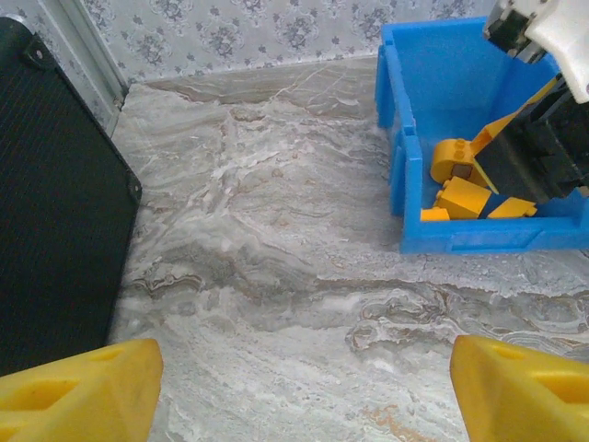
Input: Is the yellow lego at (x=463, y=198) closest to the right or left edge of the photo?
Output: right
Input: Between the blue bin at (x=446, y=83) and the image centre, which has the smaller pixel x-coordinate, the centre or the object?
Output: the centre
